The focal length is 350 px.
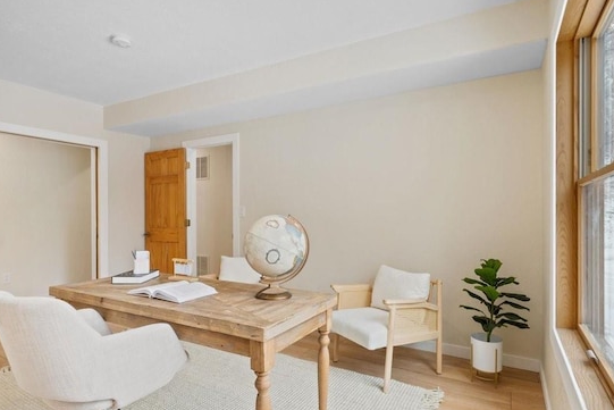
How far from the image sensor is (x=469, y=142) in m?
2.80

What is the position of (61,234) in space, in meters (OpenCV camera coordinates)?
(-3.40, 0.42, 4.89)

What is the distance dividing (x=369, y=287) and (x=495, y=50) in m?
1.93

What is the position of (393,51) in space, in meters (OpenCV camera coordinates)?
(0.63, -1.11, 2.58)

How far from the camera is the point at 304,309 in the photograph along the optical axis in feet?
4.84

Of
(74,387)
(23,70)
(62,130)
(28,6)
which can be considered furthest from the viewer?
(62,130)

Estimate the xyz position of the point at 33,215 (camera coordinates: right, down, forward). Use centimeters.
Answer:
(-360, 14, 466)

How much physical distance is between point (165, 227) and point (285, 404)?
124 inches

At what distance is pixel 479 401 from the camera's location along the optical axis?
2.10 metres

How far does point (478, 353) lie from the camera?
92.6 inches

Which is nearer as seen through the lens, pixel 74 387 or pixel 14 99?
pixel 74 387

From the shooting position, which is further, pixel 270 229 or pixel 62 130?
pixel 62 130

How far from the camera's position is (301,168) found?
3.62m

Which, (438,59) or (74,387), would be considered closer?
(74,387)

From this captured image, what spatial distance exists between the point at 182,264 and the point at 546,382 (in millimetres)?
2349

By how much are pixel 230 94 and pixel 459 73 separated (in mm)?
1973

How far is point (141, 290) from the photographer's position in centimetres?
169

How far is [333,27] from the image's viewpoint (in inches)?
99.6

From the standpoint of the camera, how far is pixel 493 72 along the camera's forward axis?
2622mm

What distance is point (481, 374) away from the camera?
2.37m

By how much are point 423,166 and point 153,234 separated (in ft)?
11.6

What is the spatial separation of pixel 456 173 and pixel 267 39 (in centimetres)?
182

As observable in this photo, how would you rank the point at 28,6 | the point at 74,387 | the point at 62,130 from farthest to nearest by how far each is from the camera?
the point at 62,130, the point at 28,6, the point at 74,387
